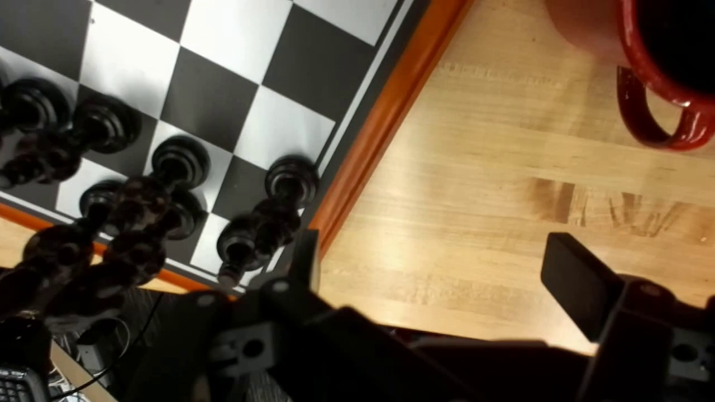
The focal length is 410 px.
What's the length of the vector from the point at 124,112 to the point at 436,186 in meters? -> 0.17 m.
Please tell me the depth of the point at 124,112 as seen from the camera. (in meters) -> 0.20 m.
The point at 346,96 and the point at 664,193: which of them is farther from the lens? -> The point at 664,193.
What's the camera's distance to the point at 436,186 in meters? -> 0.24 m.
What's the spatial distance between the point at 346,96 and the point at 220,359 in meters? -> 0.13 m.
